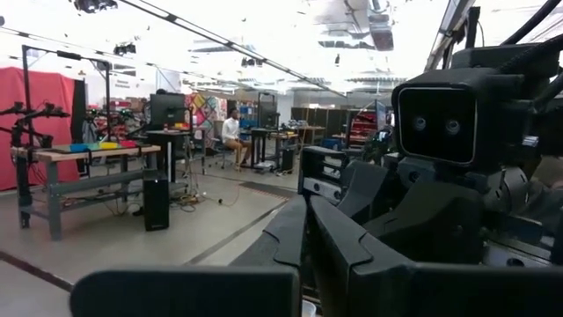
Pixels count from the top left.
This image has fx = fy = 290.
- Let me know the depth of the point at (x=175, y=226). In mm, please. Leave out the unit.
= 3357
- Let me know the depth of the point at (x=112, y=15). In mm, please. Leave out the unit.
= 4844
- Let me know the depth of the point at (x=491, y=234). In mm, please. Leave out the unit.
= 135
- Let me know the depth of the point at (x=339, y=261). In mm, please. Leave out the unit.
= 68
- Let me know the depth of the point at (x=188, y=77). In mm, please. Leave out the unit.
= 6002
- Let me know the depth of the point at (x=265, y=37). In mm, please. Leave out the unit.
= 5472
